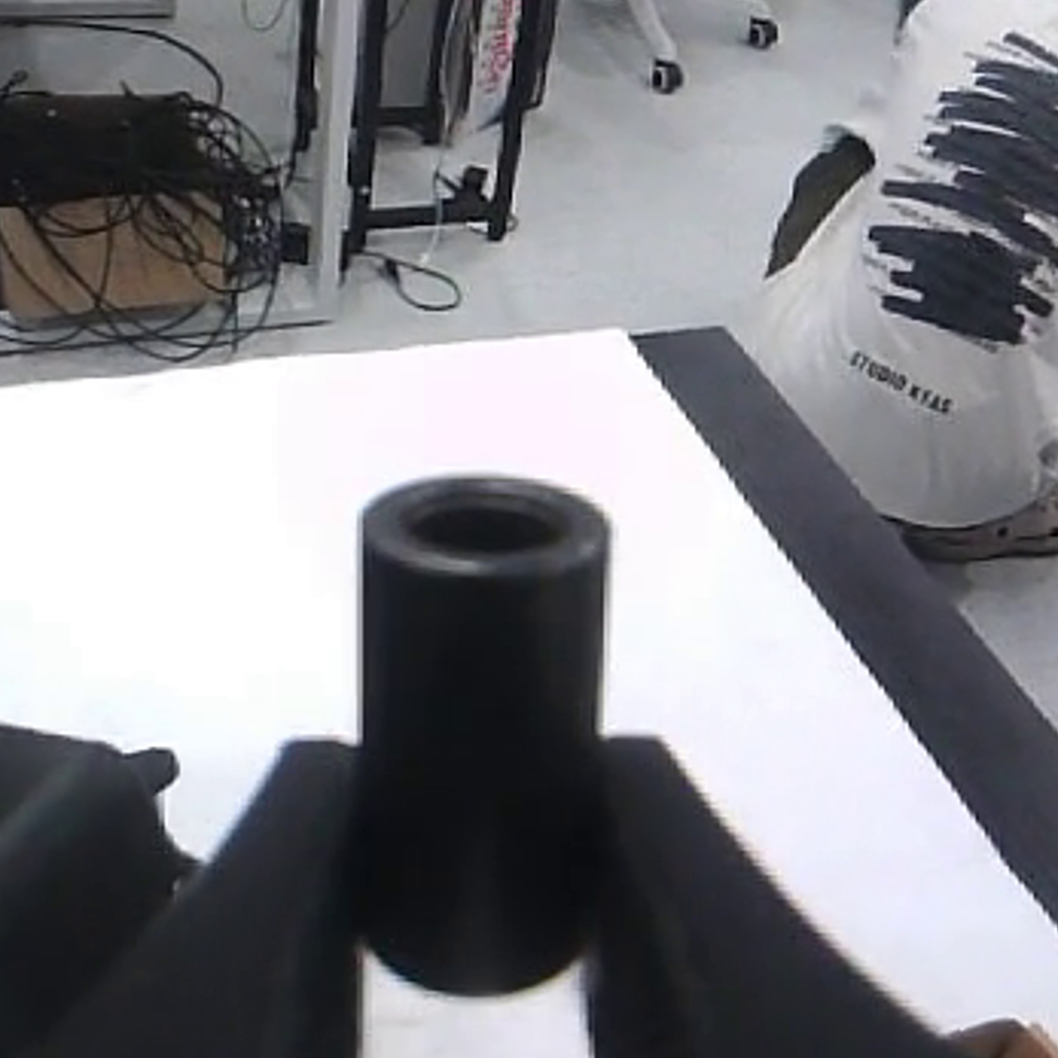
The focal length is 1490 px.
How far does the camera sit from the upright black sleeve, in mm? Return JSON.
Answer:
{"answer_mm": 104}
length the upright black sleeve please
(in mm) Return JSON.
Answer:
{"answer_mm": 38}
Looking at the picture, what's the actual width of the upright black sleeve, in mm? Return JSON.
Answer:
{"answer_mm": 17}
